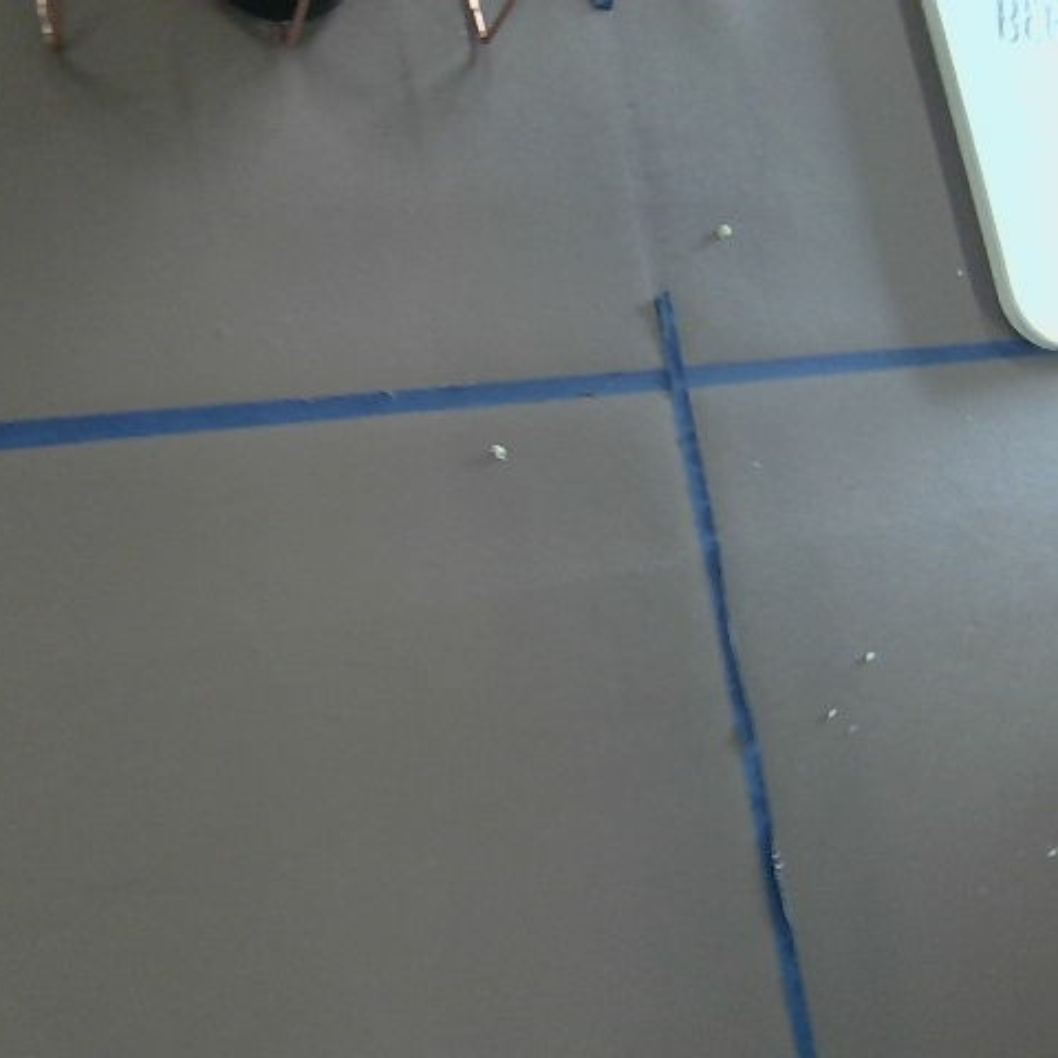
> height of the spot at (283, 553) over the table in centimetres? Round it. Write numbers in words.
Zero centimetres.
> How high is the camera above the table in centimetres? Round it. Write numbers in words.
Thirty-seven centimetres.
